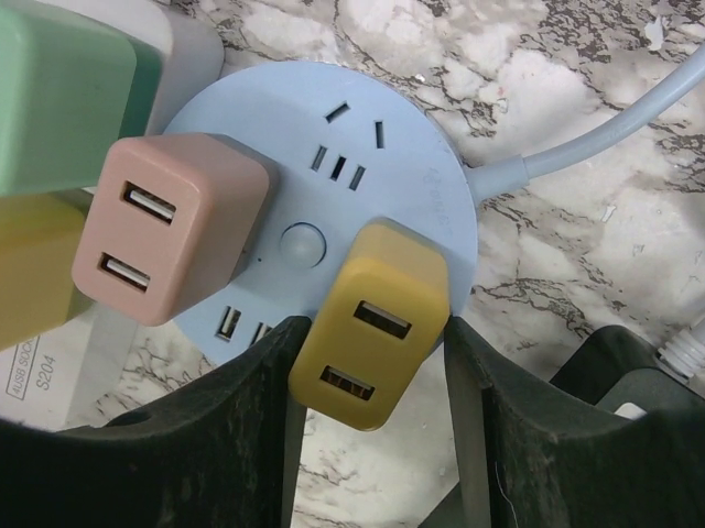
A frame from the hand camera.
Suppose a haze effect is added that grows stronger toward the top of the picture; which of the yellow plug located at (382, 316) or the green plug located at (42, 79) looks hazier? the green plug
To focus on the yellow plug located at (382, 316) instead of the white power strip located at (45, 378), should a photographer set the lens farther or nearer? nearer
Subtracting the camera distance of the white power strip from that of the yellow plug located at (382, 316), is the result positive or negative? negative
Which way, left or right, would the round blue socket hub travel in the picture if someone kicked it straight at the white power strip? left
Working up from the photo's lower edge, would the yellow plug located at (382, 316) be met sooner than the round blue socket hub? yes
Does dragging the white power strip leftward take it away from the middle of the image? yes
